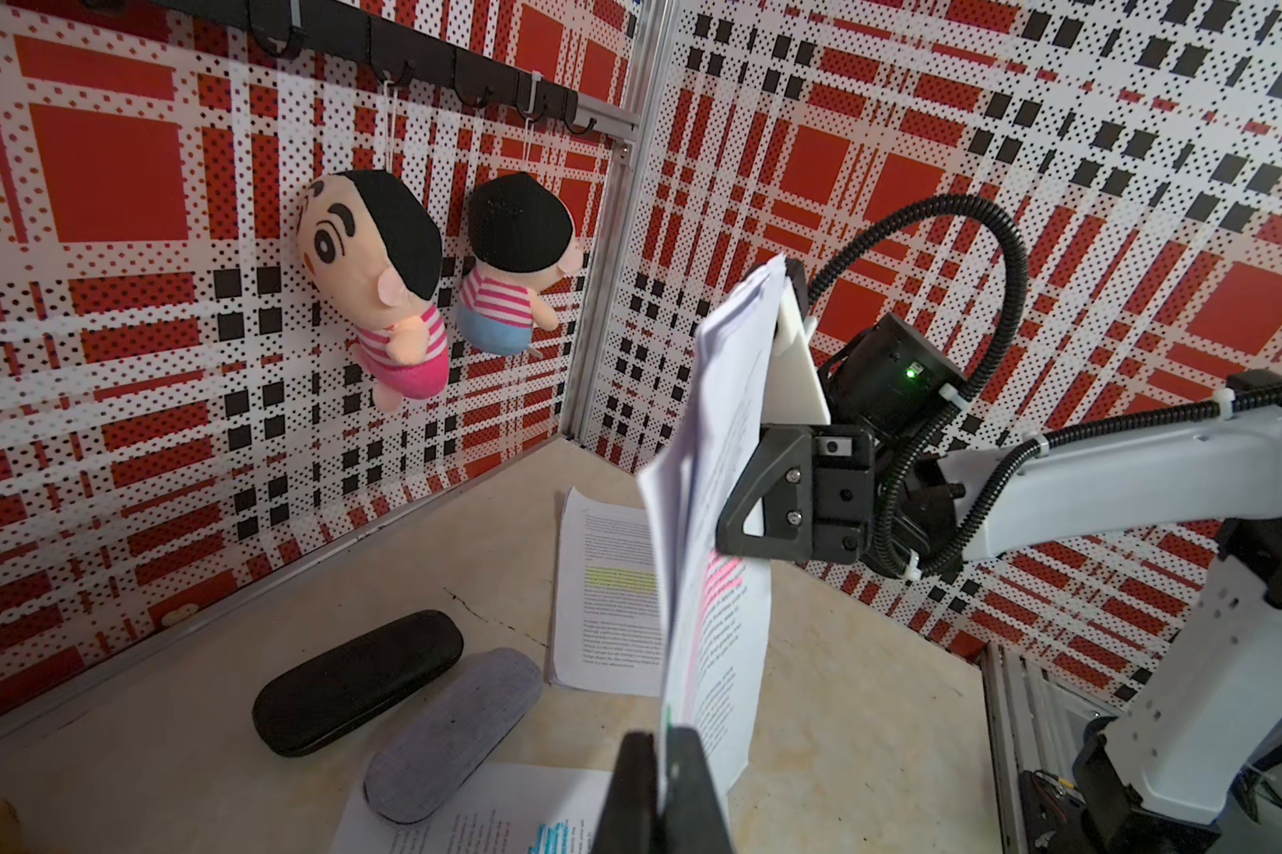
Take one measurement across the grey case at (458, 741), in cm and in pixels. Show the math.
True size: about 5.9 cm
Edges: (426, 708), (480, 763)
Size in the image = sqrt((480 - 426)^2 + (763 - 708)^2) = 77 px
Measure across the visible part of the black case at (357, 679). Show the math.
True size: about 6.4 cm
Edges: (338, 645), (377, 715)
Size in the image = sqrt((377 - 338)^2 + (715 - 645)^2) = 80 px
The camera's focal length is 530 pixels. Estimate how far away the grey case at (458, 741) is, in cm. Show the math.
Depth = focal length * true size / size in the image = 530 * 5.9 / 77 = 40.6 cm
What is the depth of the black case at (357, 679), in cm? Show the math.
Depth = focal length * true size / size in the image = 530 * 6.4 / 80 = 42.4 cm
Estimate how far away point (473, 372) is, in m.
0.715
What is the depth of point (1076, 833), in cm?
46.7
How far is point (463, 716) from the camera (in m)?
0.425
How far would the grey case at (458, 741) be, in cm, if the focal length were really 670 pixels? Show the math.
Depth = focal length * true size / size in the image = 670 * 5.9 / 77 = 51.3 cm
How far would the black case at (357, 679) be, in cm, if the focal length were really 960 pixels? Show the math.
Depth = focal length * true size / size in the image = 960 * 6.4 / 80 = 76.8 cm
